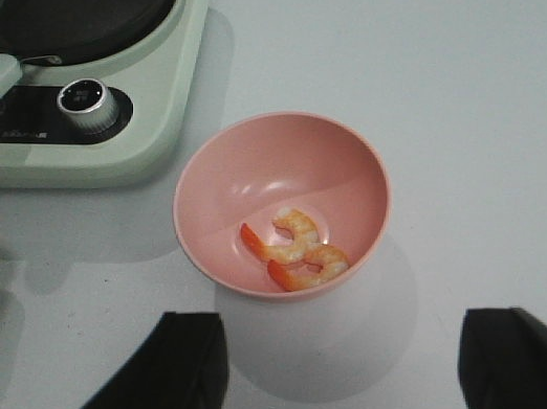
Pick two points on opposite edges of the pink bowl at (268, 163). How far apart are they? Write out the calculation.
Physical size ≈ 13.0 cm
Edge pixels: (186, 165), (376, 244)
Apparent size = sqrt((376 - 186)^2 + (244 - 165)^2) = 206 px
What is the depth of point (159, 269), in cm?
36.3
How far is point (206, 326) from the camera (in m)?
0.10
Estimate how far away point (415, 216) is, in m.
0.38
